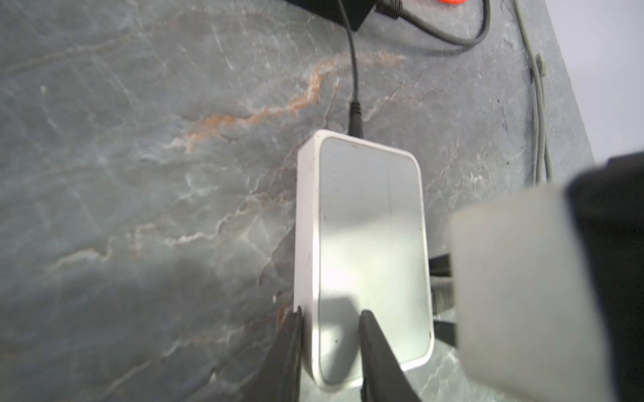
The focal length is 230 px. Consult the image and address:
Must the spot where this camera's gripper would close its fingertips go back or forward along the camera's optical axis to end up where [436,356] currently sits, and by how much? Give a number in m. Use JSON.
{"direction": "forward", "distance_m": 0.053}

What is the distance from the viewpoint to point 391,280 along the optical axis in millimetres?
109

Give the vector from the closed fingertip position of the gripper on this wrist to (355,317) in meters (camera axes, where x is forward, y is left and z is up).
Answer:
(0.002, -0.013, 0.004)

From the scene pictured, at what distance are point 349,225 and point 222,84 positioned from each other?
0.088 meters

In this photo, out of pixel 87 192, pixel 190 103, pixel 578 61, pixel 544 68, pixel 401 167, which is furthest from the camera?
pixel 578 61

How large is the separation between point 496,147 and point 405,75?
135 mm

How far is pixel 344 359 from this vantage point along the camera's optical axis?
9.0 cm

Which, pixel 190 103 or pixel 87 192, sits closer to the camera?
pixel 87 192

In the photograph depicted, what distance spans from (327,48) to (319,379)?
166mm

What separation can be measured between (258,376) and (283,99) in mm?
115

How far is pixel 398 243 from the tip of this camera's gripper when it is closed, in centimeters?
5.2

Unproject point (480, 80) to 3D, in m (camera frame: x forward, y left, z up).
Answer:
(0.247, -0.168, 0.119)

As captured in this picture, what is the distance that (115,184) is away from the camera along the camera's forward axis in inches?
3.32

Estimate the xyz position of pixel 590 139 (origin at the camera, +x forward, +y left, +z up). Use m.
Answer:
(0.444, -0.519, 0.108)

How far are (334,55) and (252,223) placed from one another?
115mm

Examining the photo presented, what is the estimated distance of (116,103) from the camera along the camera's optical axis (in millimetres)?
89

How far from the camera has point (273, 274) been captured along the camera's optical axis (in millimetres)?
106

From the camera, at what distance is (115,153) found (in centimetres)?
8.6

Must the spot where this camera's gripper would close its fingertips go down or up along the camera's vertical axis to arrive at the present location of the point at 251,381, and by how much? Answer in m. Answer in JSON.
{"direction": "down", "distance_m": 0.021}

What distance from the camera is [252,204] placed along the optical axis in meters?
0.107

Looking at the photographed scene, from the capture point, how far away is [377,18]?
0.177 metres

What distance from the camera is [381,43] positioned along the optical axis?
17.5 cm

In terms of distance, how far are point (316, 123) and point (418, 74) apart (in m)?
0.117

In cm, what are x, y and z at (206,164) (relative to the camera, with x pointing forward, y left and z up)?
(10.0, 5.3, 1.4)

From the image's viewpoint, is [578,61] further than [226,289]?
Yes

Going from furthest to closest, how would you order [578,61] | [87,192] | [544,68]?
[578,61]
[544,68]
[87,192]
